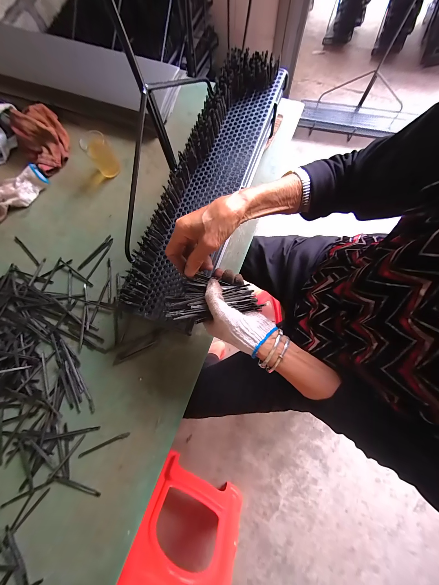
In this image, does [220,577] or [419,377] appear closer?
[419,377]

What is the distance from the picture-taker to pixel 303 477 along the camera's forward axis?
2.993 feet

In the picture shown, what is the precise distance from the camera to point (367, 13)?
141.7cm

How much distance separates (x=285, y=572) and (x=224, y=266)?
122.5 cm

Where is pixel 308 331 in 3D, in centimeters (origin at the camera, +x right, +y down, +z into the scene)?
(16.4, 7.3, 40.5)

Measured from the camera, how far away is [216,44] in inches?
41.70

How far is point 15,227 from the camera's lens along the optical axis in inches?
21.63

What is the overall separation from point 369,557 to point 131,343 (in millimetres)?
1262

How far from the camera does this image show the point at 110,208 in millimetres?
548

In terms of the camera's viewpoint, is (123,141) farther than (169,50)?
No

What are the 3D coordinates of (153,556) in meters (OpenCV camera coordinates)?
(-0.174, 0.691, 0.572)

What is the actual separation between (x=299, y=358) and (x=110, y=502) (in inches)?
17.57

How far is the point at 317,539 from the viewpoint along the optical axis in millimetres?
872

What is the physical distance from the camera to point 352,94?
1.27m

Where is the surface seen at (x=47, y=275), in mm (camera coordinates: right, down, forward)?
(-402, -40, 513)

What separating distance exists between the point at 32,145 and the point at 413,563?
1.88 m

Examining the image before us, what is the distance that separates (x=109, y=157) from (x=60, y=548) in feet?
2.67

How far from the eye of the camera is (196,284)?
0.35 meters

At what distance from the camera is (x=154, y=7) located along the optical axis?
919mm

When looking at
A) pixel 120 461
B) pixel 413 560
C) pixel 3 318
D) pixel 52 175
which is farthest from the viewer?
pixel 413 560

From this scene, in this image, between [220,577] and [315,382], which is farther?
[220,577]

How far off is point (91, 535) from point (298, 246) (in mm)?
713

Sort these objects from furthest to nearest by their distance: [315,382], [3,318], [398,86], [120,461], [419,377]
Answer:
[398,86]
[3,318]
[120,461]
[315,382]
[419,377]
